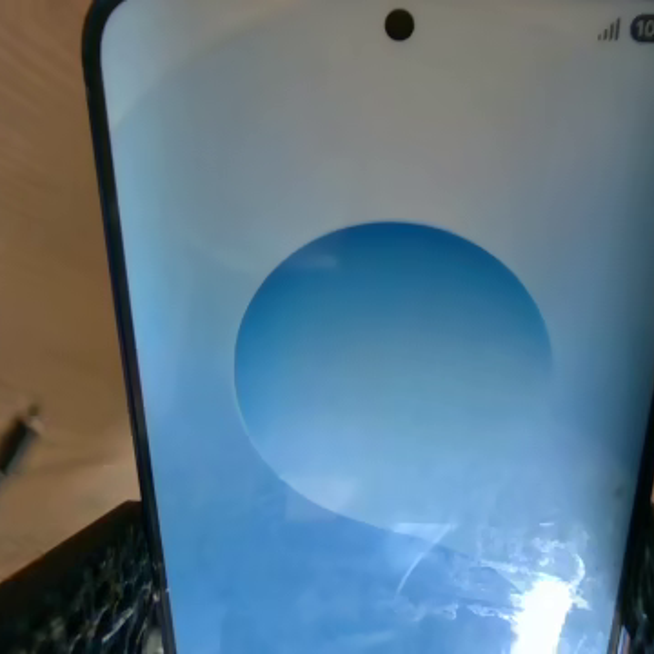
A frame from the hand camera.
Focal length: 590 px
wrist camera vertical offset from the gripper's centerline to the phone at <404, 173>
[inches] No need to be exact. Return JSON. Use signs: + is down. -> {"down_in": -2}
How far away does the phone at <404, 173> sit from the point where this was shot? [inches] No need to be exact. Return JSON. -> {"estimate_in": 3}
